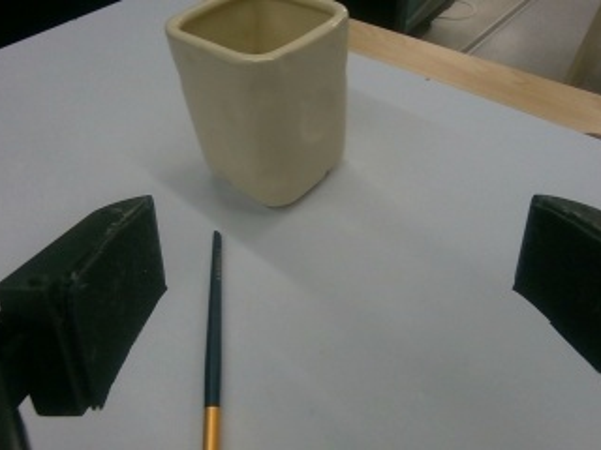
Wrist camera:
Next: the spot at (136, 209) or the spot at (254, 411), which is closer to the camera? spot at (136, 209)
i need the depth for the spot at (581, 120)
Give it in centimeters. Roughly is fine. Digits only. 35
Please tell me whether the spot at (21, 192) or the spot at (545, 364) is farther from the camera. spot at (21, 192)
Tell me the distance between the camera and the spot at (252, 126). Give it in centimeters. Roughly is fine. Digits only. 22
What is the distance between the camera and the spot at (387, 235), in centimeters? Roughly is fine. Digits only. 26
